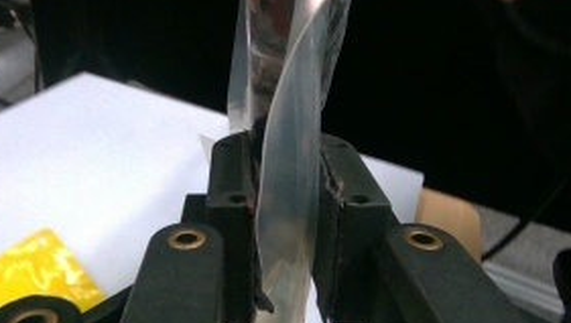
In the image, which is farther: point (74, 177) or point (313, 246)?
point (74, 177)

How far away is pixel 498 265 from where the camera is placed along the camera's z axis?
53.54 inches

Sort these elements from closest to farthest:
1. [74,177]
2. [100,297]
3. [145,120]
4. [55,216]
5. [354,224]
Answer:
[354,224] → [100,297] → [55,216] → [74,177] → [145,120]

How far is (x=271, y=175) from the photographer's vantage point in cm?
8.2

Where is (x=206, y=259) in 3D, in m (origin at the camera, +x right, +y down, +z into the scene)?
(-0.012, 0.015, 0.067)

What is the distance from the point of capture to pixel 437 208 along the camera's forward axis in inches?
20.53

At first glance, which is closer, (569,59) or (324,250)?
(324,250)

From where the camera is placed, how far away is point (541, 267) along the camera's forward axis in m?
1.385

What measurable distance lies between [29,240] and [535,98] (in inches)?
15.92

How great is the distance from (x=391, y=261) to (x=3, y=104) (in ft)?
6.459

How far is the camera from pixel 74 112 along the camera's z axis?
1.750ft

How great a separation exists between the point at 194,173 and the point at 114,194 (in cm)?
8.7

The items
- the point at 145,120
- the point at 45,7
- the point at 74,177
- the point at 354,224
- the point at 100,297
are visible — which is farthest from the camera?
the point at 45,7

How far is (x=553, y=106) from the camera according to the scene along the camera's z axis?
0.349m

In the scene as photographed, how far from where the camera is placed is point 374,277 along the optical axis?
0.081 metres

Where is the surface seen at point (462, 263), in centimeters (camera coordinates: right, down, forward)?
(2.6, 1.5, 7.0)

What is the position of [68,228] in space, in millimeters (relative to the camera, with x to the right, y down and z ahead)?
(-194, 60, 374)

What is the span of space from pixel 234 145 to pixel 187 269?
0.045m

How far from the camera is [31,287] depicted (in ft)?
0.992

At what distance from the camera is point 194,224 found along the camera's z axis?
7.6 centimetres

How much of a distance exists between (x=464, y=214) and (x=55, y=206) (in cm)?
43.5

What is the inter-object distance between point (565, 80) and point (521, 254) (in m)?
1.245

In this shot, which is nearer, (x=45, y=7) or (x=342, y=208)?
(x=342, y=208)
